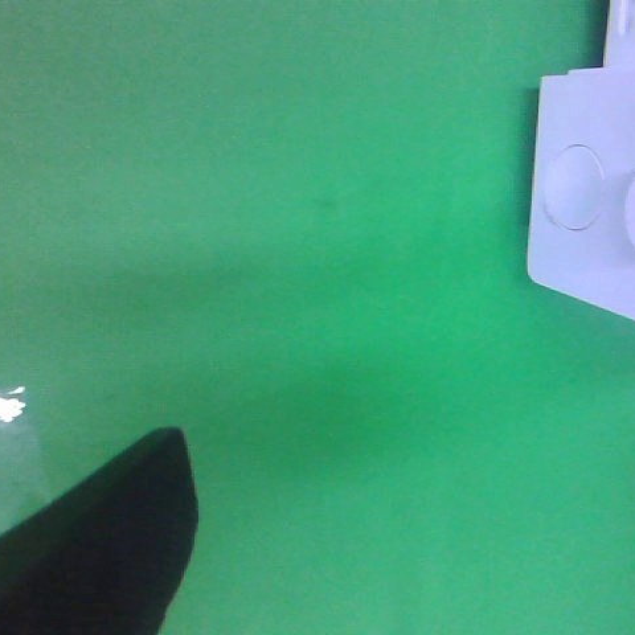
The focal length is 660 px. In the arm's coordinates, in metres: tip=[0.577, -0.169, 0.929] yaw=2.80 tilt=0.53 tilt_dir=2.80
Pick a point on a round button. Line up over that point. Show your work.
Round button: at (573, 189)
Where the gripper would land: (181, 240)
Offset right in the image ≈ 0.143 m
Offset up in the image ≈ 0.017 m
Image right, in the arm's axes = (cos(yaw), sin(yaw)) = (cos(2.80), sin(2.80)) = (-0.942, 0.335)
Image up, in the arm's axes = (-sin(yaw), cos(yaw)) = (-0.335, -0.942)
Move = offset right × image right + offset up × image up = 0.143 × (-0.942, 0.335) + 0.017 × (-0.335, -0.942) = (-0.140, 0.032) m
Goal = tip + move = (0.577, -0.169) + (-0.140, 0.032) = (0.437, -0.137) m
Length of the move = √((-0.140)² + 0.032²) = 0.144 m
Lined up before the move (within 0.02 m)? 0.144 ≥ 0.02, so no
